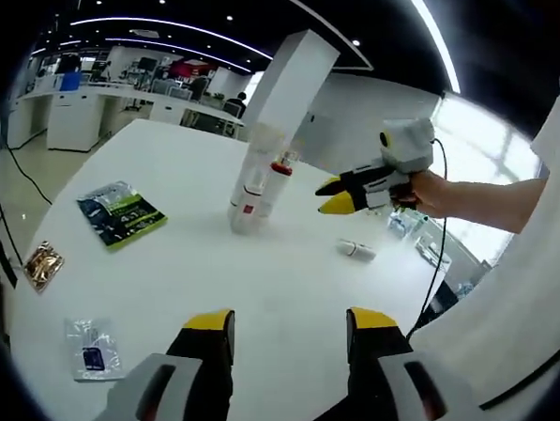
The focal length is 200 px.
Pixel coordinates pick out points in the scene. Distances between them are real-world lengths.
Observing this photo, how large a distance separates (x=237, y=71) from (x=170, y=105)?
4344 millimetres

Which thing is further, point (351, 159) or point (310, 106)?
point (310, 106)

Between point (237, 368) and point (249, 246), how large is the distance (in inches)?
8.07

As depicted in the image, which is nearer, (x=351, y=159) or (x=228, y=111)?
(x=351, y=159)

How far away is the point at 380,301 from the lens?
33.9cm

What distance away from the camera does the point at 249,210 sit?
0.330 meters

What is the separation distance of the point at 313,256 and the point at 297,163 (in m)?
0.978

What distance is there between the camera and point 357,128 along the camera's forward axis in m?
2.790

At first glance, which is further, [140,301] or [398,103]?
[398,103]

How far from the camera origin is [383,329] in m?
0.073

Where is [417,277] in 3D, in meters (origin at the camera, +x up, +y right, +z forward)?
(-0.228, 0.478, 0.538)

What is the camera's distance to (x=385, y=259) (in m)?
0.539

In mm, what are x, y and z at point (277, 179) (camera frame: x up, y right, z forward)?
(57, -5, 359)

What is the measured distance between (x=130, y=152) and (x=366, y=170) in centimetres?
57.7

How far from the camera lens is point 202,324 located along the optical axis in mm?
80

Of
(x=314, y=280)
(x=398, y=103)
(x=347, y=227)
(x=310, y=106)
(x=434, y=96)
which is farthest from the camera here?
(x=310, y=106)

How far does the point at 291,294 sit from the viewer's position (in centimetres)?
27.1

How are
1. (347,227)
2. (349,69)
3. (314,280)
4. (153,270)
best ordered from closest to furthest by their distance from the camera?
(153,270)
(314,280)
(347,227)
(349,69)

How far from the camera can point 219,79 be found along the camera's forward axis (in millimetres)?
4809

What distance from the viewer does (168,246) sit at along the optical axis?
0.244m

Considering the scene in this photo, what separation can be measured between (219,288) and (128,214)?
189 mm

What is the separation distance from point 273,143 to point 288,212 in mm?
226

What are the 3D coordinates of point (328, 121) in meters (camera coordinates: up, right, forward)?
(1.598, 0.857, 3.230)
